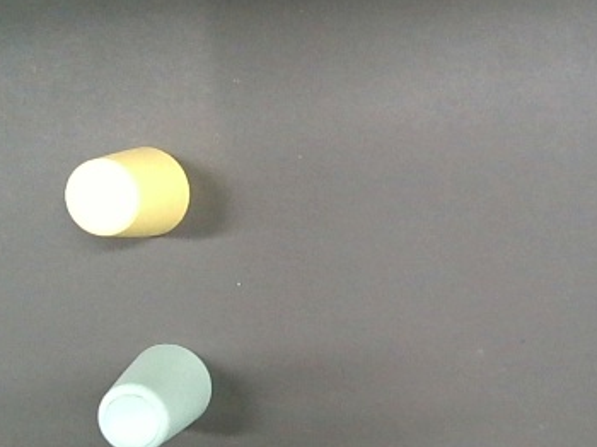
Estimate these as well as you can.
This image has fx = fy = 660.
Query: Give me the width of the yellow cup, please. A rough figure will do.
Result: 7 centimetres
